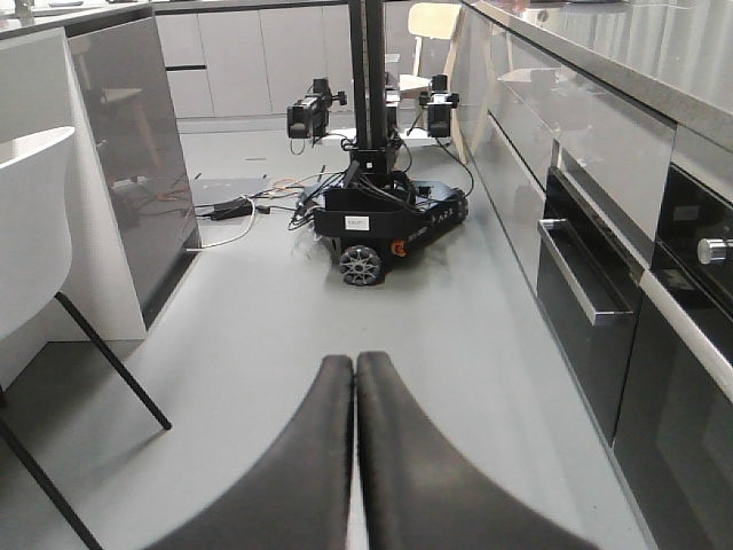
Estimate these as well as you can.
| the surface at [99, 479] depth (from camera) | 1269 mm |
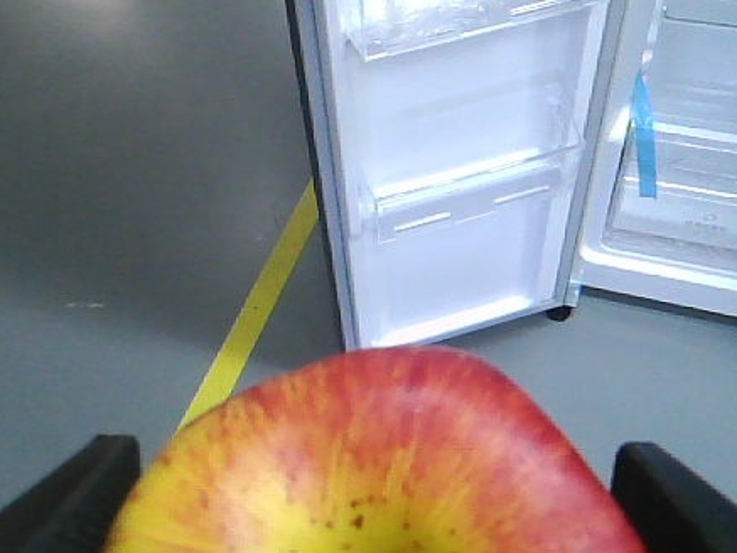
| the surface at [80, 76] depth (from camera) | 1989 mm |
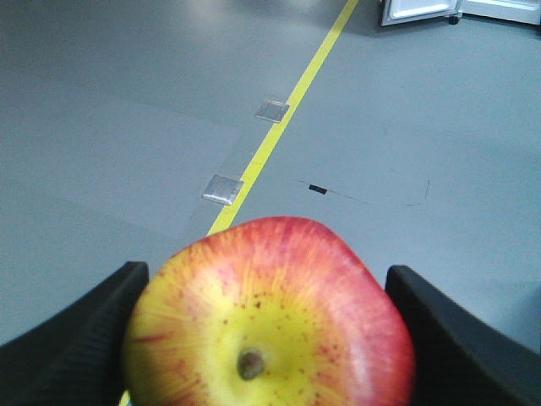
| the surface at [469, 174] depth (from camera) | 1464 mm |
